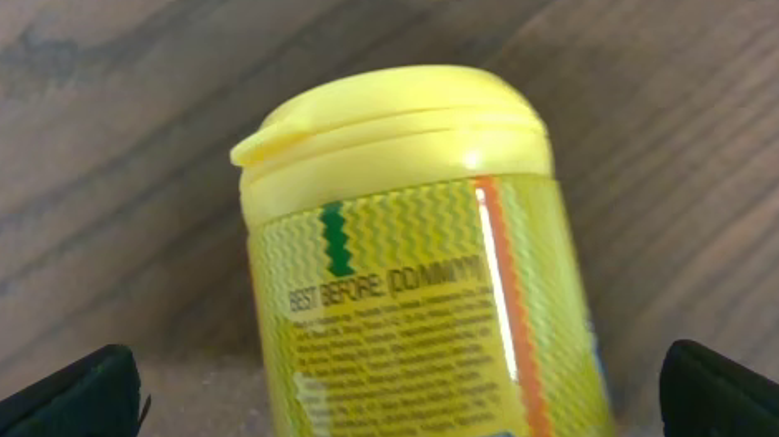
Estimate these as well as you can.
The three-part move needed to put the fingertips on the container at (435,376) is 6 mm to the right, 19 mm up and 17 mm back.
